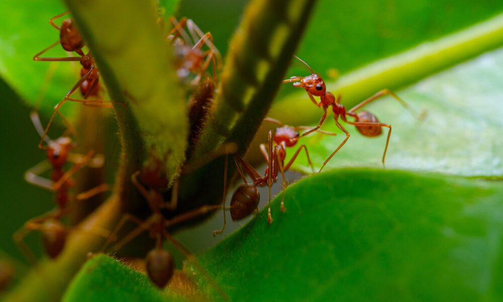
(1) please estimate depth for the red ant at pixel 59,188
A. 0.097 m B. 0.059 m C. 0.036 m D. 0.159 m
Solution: B
